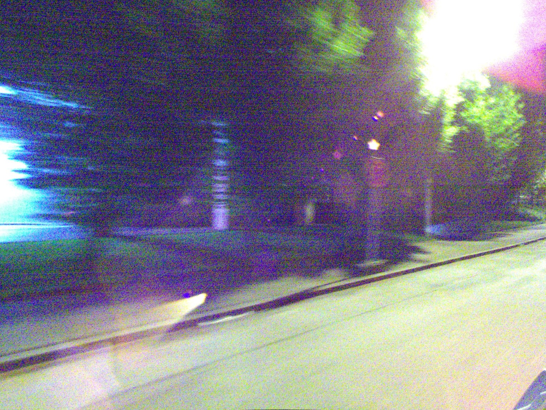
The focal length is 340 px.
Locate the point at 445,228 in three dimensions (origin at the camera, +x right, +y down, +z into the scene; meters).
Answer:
(8.72, 1.14, 16.89)

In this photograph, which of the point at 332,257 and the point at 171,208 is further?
the point at 171,208

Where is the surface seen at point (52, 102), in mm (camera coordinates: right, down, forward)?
(-3602, -1611, 5633)

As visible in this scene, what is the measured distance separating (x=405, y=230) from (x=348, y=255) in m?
6.76

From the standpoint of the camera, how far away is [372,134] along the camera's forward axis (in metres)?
11.1

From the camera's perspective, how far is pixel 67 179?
5.89 m

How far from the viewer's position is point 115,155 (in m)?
6.16

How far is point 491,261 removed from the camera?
9.31 meters

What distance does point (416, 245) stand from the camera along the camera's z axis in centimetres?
1172

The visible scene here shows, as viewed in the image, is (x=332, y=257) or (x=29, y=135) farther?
(x=332, y=257)

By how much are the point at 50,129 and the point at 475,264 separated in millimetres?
9814

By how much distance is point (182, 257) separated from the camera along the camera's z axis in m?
8.39

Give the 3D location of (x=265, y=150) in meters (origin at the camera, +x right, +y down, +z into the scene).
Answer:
(-0.19, -1.28, 8.25)

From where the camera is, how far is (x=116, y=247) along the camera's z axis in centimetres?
886

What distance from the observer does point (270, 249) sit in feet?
32.1

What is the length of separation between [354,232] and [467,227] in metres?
8.37

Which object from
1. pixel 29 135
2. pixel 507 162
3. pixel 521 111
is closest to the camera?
pixel 29 135

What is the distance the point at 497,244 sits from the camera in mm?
12299

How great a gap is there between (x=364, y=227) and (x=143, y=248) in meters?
9.96

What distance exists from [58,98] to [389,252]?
8.93 meters

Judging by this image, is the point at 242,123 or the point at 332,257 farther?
the point at 332,257

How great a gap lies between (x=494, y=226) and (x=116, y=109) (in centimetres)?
2098

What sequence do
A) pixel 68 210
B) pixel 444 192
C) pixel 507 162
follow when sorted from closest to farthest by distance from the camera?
pixel 68 210 → pixel 444 192 → pixel 507 162
